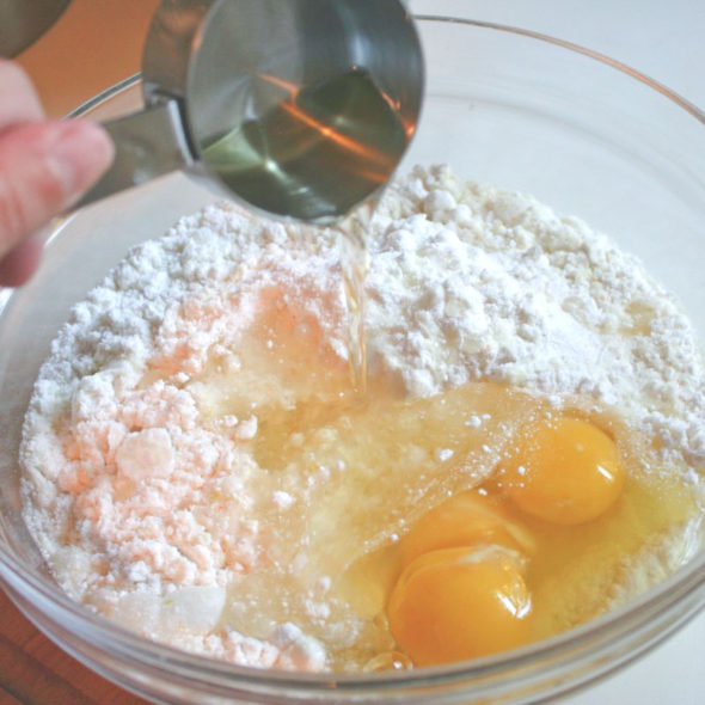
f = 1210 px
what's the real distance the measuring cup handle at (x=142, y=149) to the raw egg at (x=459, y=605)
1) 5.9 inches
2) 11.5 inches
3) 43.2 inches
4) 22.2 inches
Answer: 1
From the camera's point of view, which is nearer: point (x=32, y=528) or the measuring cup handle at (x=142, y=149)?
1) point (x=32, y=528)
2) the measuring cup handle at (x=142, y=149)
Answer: 2
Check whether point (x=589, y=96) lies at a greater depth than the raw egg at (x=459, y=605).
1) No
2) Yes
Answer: 2
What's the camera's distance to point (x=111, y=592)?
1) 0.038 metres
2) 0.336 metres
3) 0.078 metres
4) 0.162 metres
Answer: 2
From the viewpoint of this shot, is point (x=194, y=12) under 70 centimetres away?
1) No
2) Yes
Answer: 2
